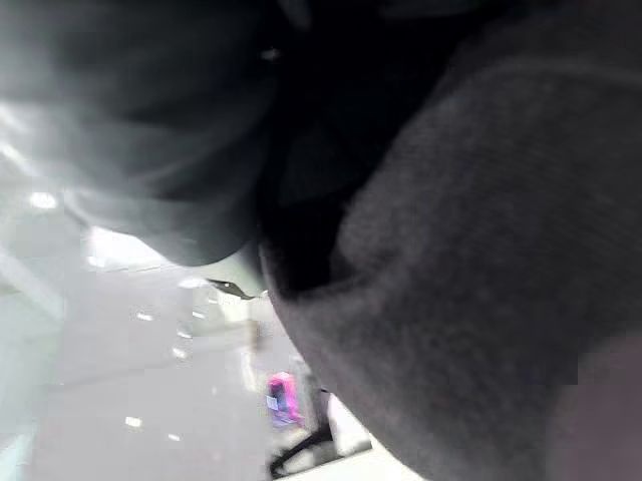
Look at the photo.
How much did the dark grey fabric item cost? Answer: The photo can't show what the fabric item cost.
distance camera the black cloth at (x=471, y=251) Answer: 0.086 meters
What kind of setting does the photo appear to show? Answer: It appears to be a bright indoor space with a shiny, pale grey floor reflecting lights.
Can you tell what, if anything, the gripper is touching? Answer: Dark, soft-looking fabric fills much of the close view, but it isn't clear whether the gripper is touching it.
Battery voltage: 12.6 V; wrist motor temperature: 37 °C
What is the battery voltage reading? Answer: 12.6 V
